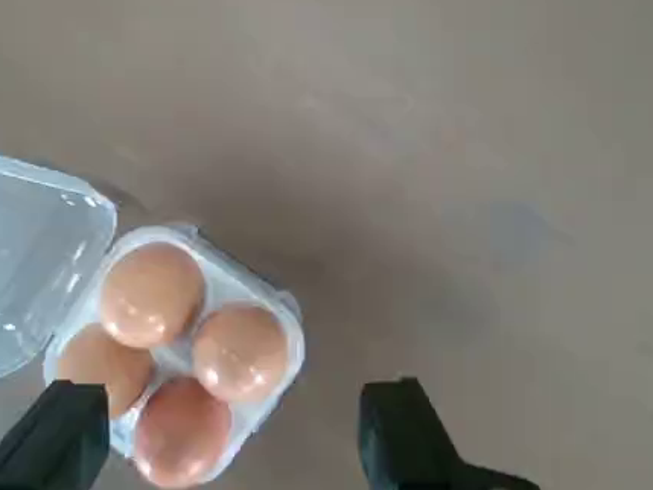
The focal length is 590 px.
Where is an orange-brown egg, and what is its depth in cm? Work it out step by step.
Position in the image: (93, 359)
Edge pixels: (70, 339), (140, 393)
Size in the image = sqrt((140 - 70)^2 + (393 - 339)^2) = 88 px
True size ≈ 4.0 cm
Depth = focal length * true size / size in the image = 590 * 4.0 / 88 = 26.8 cm
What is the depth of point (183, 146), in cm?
29.4
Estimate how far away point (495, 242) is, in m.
0.287
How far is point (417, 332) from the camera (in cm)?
29.6
